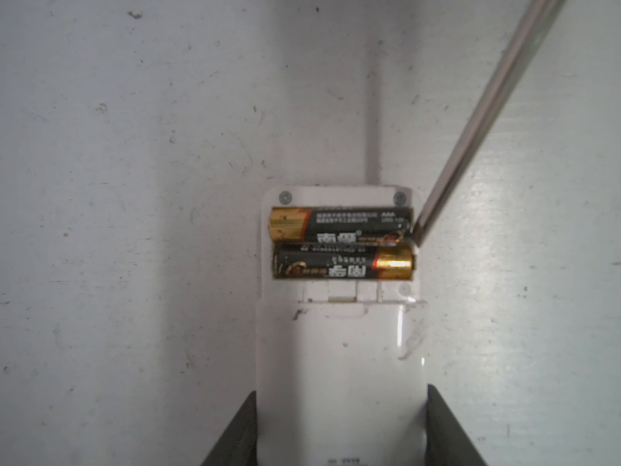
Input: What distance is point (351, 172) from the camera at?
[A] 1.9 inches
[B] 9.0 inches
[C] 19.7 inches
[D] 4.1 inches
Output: D
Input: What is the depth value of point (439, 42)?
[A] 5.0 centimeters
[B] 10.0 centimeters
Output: B
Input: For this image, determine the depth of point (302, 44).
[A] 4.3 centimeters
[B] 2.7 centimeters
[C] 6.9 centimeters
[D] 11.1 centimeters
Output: D
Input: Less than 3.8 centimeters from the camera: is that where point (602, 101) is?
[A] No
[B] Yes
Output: A
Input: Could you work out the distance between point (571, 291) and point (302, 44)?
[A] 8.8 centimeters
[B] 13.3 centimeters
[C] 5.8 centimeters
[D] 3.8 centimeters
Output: B
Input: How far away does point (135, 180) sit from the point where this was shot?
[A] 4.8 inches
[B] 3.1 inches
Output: A
